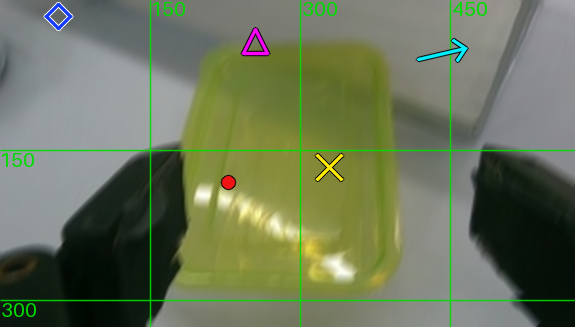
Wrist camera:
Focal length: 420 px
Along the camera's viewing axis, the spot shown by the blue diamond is 0.393 meters out.
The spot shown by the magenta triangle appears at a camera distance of 0.314 meters.
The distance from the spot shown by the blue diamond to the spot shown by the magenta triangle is 0.215 meters.
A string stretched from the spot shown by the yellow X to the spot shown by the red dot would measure 0.061 meters.
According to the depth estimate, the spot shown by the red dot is 0.251 meters from the camera.
